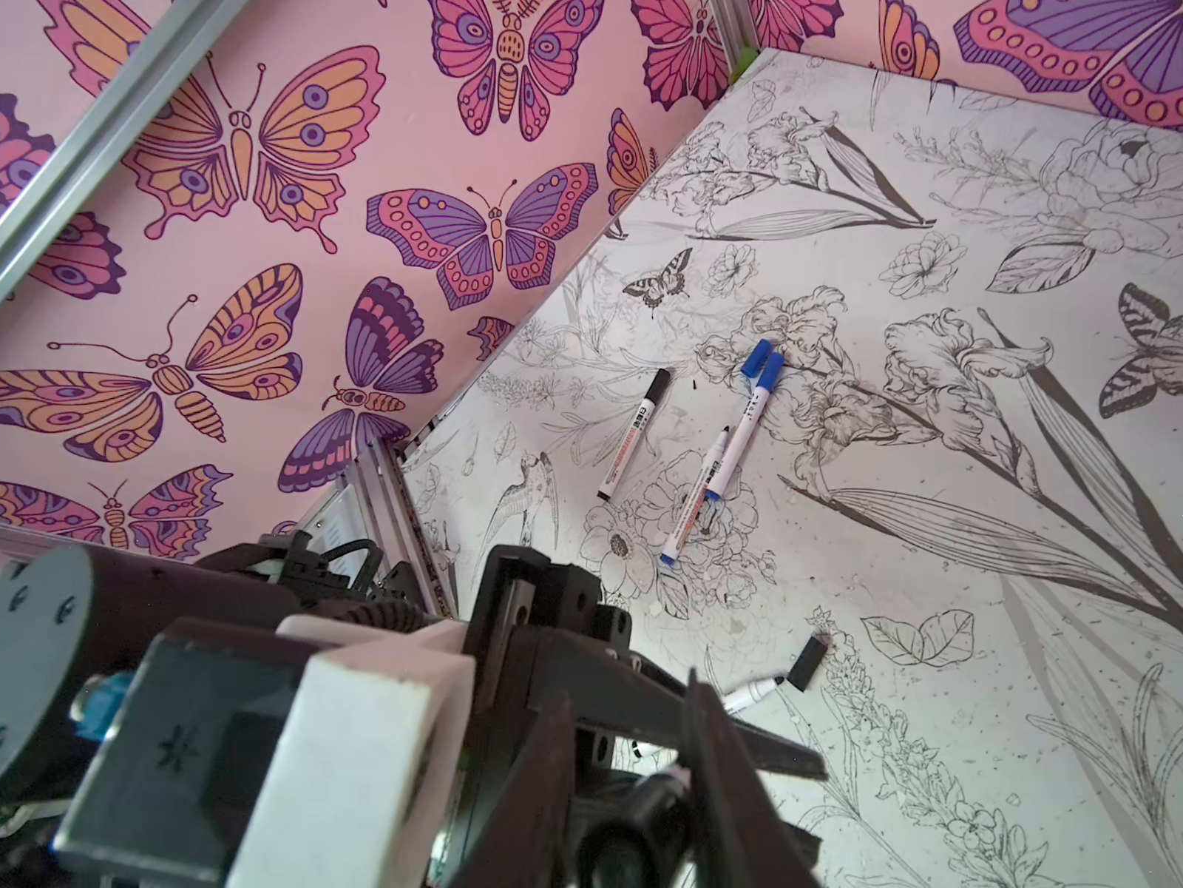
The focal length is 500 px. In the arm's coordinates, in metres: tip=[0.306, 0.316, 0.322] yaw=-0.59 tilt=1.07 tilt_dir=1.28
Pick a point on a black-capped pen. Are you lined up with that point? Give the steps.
Black-capped pen: pixel (630, 439)
Spot straight below the gripper: (840, 732)
Offset right in the image ≈ -0.143 m
Offset up in the image ≈ 0.239 m
Image right, in the arm's axes = (cos(yaw), sin(yaw)) = (cos(-0.59), sin(-0.59)) = (0.831, -0.556)
Image up, in the arm's axes = (-sin(yaw), cos(yaw)) = (0.556, 0.831)
Move = offset right × image right + offset up × image up = -0.143 × (0.831, -0.556) + 0.239 × (0.556, 0.831) = (0.014, 0.278) m
Target = tip + move = (0.306, 0.316) + (0.014, 0.278) = (0.320, 0.594) m
Distance to move = √(0.014² + 0.278²) = 0.278 m
Lined up (within 0.02 m)? 0.278 ≥ 0.02, so no
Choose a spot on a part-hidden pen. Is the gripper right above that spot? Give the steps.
Part-hidden pen: pixel (752, 689)
Spot straight below the gripper: (840, 732)
Offset right in the image ≈ -0.052 m
Offset up in the image ≈ 0.025 m
Image right, in the arm's axes = (cos(yaw), sin(yaw)) = (cos(-0.59), sin(-0.59)) = (0.831, -0.556)
Image up, in the arm's axes = (-sin(yaw), cos(yaw)) = (0.556, 0.831)
Move = offset right × image right + offset up × image up = -0.052 × (0.831, -0.556) + 0.025 × (0.556, 0.831) = (-0.029, 0.050) m
Target = tip + move = (0.306, 0.316) + (-0.029, 0.050) = (0.277, 0.366) m
Distance to move = √((-0.029)² + 0.050²) = 0.058 m
Lined up (within 0.02 m)? 0.058 ≥ 0.02, so no
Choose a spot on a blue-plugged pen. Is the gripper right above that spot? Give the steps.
Blue-plugged pen: pixel (685, 522)
Spot straight below the gripper: (840, 732)
Offset right in the image ≈ -0.092 m
Offset up in the image ≈ 0.149 m
Image right, in the arm's axes = (cos(yaw), sin(yaw)) = (cos(-0.59), sin(-0.59)) = (0.831, -0.556)
Image up, in the arm's axes = (-sin(yaw), cos(yaw)) = (0.556, 0.831)
Move = offset right × image right + offset up × image up = -0.092 × (0.831, -0.556) + 0.149 × (0.556, 0.831) = (0.006, 0.175) m
Target = tip + move = (0.306, 0.316) + (0.006, 0.175) = (0.312, 0.491) m
Distance to move = √(0.006² + 0.175²) = 0.175 m
Lined up (within 0.02 m)? 0.175 ≥ 0.02, so no
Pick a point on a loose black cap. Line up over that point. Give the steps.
Loose black cap: pixel (806, 661)
Spot straight below the gripper: (840, 732)
Offset right in the image ≈ -0.012 m
Offset up in the image ≈ 0.041 m
Image right, in the arm's axes = (cos(yaw), sin(yaw)) = (cos(-0.59), sin(-0.59)) = (0.831, -0.556)
Image up, in the arm's axes = (-sin(yaw), cos(yaw)) = (0.556, 0.831)
Move = offset right × image right + offset up × image up = -0.012 × (0.831, -0.556) + 0.041 × (0.556, 0.831) = (0.013, 0.041) m
Target = tip + move = (0.306, 0.316) + (0.013, 0.041) = (0.319, 0.357) m
Distance to move = √(0.013² + 0.041²) = 0.043 m
Lined up to begin with (within 0.02 m)? 0.043 ≥ 0.02, so no
